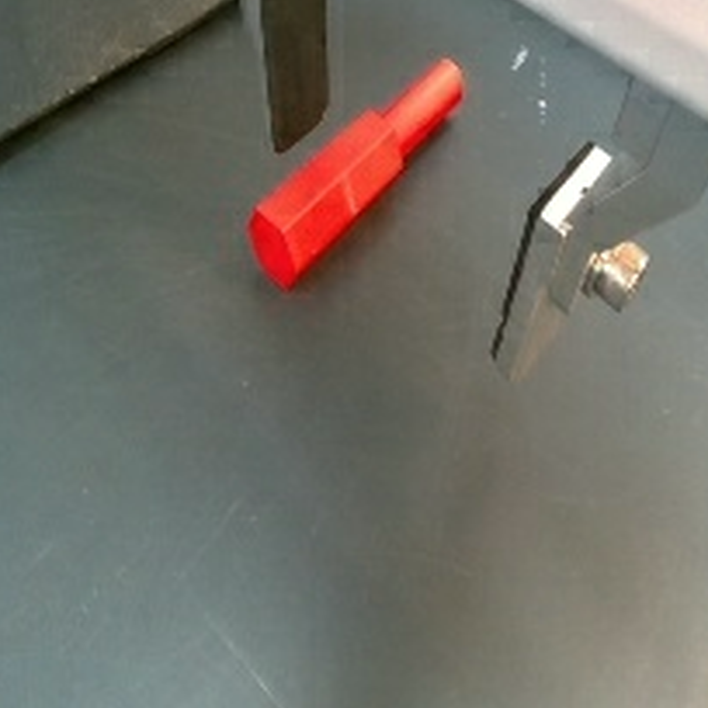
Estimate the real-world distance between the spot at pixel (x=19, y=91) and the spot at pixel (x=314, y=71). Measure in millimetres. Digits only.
119
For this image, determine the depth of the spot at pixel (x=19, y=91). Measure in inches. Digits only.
7.8
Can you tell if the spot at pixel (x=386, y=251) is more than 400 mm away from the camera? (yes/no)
No
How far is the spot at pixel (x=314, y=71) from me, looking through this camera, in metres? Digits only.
0.159
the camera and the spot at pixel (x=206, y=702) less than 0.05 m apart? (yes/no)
No
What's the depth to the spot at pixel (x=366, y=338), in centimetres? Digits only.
17.0
